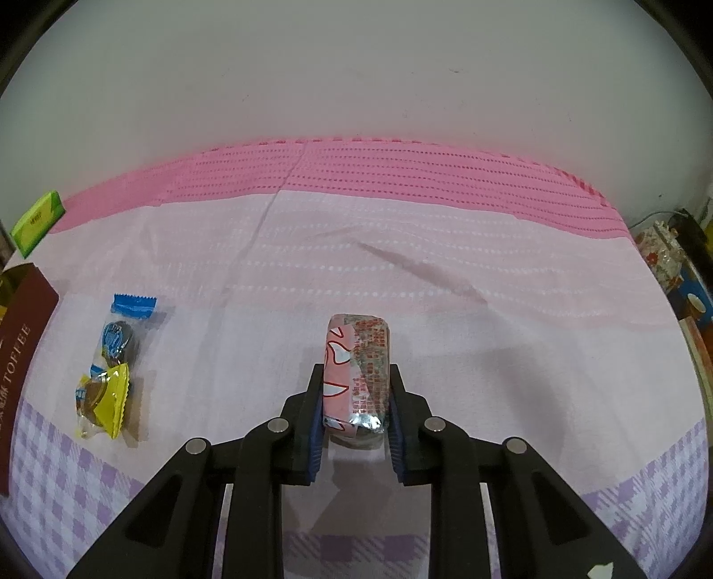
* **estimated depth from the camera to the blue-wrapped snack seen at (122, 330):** 12.1 centimetres
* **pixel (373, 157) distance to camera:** 28.7 centimetres
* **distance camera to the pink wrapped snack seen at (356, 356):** 10.4 centimetres
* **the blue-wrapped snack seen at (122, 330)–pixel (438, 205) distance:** 26.4 centimetres
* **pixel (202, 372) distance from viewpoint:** 12.8 centimetres
